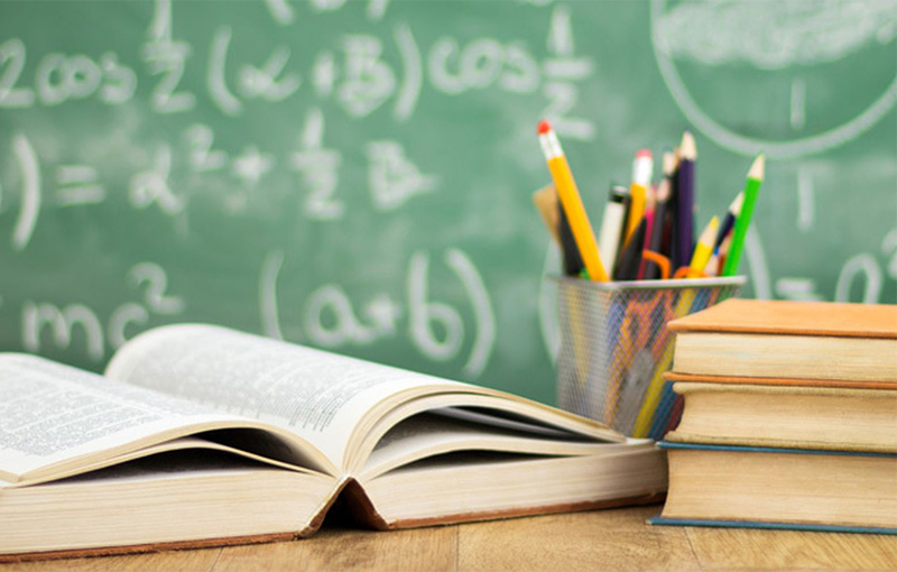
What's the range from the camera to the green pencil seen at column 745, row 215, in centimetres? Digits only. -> 71.8
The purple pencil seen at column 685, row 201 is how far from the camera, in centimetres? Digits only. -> 72.2
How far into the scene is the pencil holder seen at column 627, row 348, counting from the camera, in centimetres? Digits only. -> 71.1
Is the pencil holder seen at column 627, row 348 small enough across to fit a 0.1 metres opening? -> Yes
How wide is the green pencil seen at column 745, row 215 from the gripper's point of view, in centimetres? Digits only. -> 0.7
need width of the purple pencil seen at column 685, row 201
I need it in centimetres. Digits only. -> 0.8
